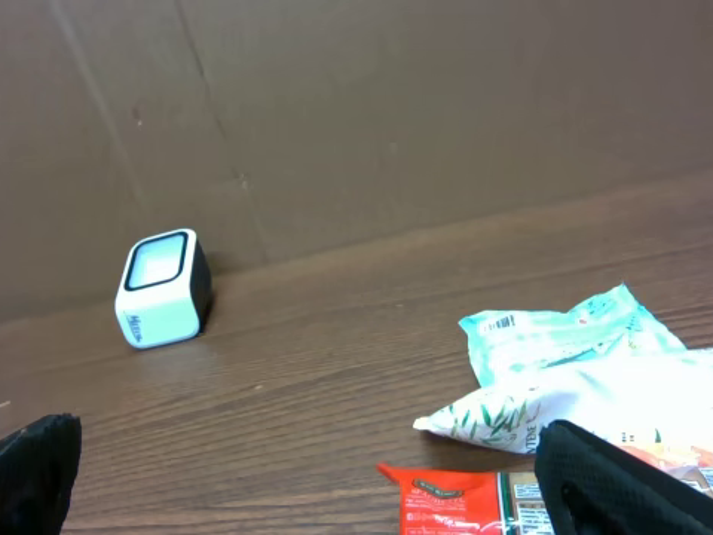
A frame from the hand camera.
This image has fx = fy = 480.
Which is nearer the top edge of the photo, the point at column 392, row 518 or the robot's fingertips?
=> the robot's fingertips
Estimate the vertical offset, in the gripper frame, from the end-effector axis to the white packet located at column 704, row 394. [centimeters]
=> 10.0 cm down
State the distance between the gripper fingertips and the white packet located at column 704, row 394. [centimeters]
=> 27.2 cm
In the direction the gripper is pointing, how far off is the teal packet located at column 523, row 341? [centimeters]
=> 21.6 cm
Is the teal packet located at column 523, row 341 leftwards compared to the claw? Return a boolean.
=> false
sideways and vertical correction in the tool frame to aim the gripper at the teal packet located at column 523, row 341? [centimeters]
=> 15.0 cm right / 11.8 cm down
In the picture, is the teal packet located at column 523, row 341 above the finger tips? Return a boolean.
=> true
